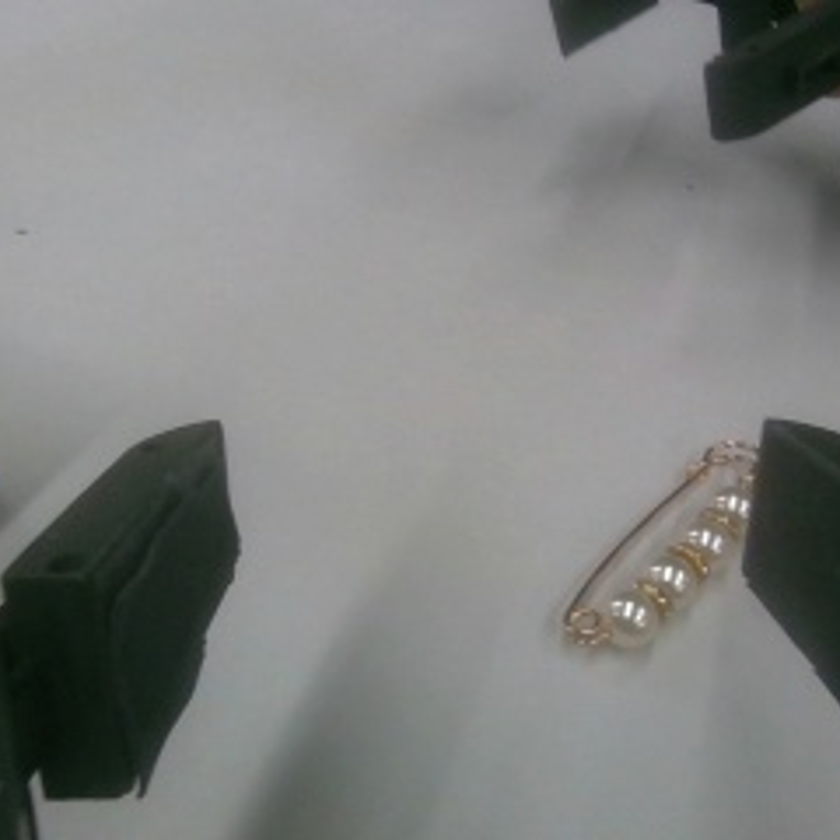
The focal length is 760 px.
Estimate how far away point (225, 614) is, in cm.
15.2
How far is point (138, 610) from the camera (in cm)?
7.0
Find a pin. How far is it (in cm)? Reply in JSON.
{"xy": [666, 568], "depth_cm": 17.3}
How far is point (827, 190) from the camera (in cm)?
31.4
